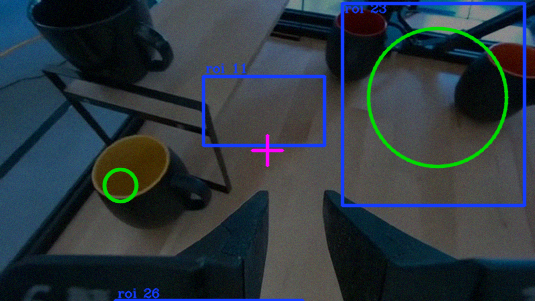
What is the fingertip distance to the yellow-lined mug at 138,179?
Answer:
31.2 cm
